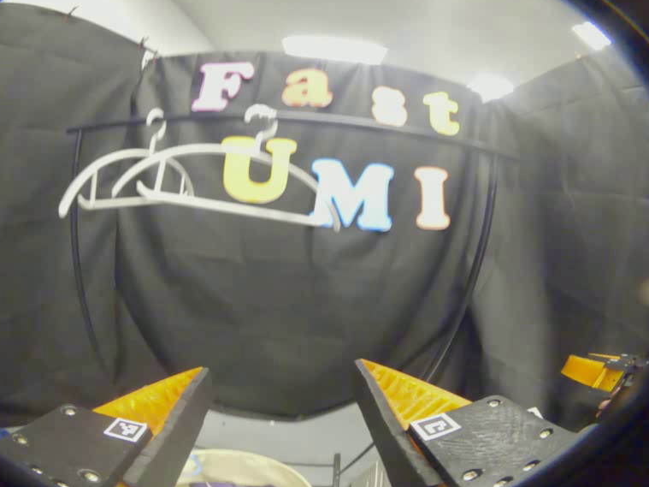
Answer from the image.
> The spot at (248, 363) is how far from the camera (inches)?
Close to 44.8 in.
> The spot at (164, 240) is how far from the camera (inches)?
Close to 42.6 in.
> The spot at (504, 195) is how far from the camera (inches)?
Close to 41.9 in.
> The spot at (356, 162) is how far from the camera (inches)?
Close to 47.1 in.
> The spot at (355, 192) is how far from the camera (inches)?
Close to 47.2 in.
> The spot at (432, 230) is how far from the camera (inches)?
Close to 48.3 in.
